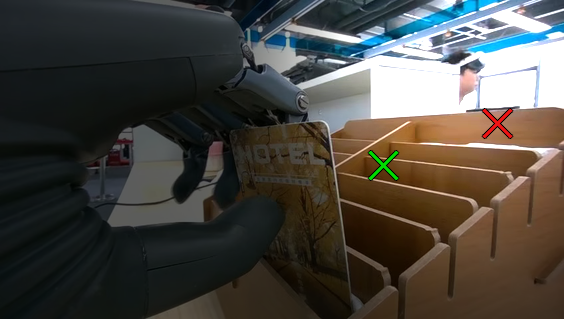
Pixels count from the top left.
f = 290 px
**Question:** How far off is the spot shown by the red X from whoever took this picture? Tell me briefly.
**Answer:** 174 millimeters from the camera.

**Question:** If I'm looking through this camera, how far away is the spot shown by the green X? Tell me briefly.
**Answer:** It's about 189 millimeters away.

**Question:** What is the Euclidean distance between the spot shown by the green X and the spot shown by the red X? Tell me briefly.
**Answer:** Looks like 71 millimeters.

